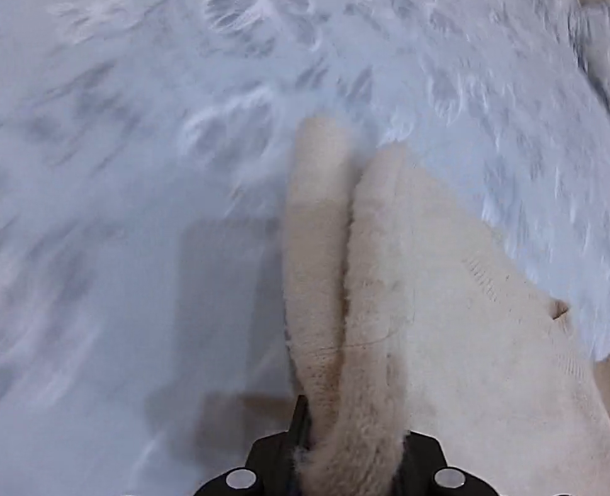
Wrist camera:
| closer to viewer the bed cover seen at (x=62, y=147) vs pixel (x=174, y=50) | bed cover seen at (x=62, y=147) |
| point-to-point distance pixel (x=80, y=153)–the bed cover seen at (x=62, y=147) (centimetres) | 1.2 |
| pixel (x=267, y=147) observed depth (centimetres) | 24.9 |
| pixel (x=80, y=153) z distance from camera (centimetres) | 18.6 |
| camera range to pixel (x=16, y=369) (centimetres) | 13.9 |
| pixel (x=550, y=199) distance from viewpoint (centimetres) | 47.2 |
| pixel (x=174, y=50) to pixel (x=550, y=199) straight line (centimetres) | 50.1 |
